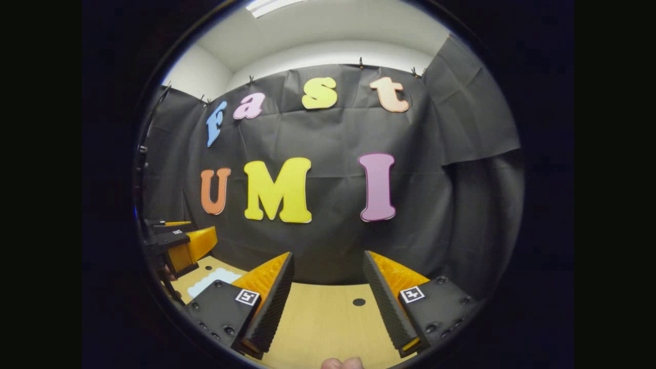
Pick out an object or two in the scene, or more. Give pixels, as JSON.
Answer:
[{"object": "suitcase", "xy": [210, 282]}, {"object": "table", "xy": [328, 323]}]

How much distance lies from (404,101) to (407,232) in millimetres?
759

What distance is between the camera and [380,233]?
633 millimetres

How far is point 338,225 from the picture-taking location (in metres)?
0.642

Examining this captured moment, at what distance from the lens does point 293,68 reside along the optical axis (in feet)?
2.431

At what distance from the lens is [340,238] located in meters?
0.642

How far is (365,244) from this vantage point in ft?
2.082

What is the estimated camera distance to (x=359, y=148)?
67.0 cm

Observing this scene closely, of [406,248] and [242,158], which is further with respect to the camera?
[242,158]

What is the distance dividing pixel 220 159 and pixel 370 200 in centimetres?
86.3

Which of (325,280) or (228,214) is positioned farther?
(228,214)

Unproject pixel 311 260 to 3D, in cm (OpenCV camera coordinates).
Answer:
(-8.2, 37.5, 65.3)

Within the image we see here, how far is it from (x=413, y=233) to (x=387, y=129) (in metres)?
0.554

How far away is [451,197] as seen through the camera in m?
0.648

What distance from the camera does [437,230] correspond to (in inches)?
24.61

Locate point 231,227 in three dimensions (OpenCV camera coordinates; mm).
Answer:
(-537, 248, 737)

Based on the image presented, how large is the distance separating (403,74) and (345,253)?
1.238m

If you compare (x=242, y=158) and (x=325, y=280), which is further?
(x=242, y=158)
